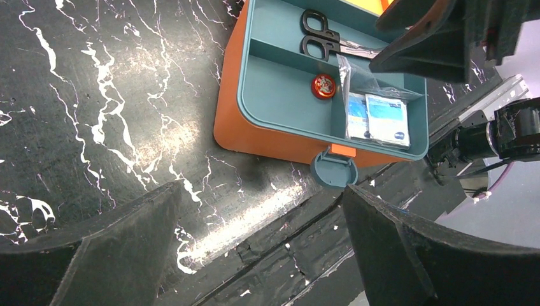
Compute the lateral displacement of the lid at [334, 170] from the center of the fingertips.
6.9 cm right.
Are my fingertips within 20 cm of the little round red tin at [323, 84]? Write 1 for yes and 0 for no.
1
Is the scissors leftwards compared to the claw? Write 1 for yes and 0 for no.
0
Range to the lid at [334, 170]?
26.5 cm.
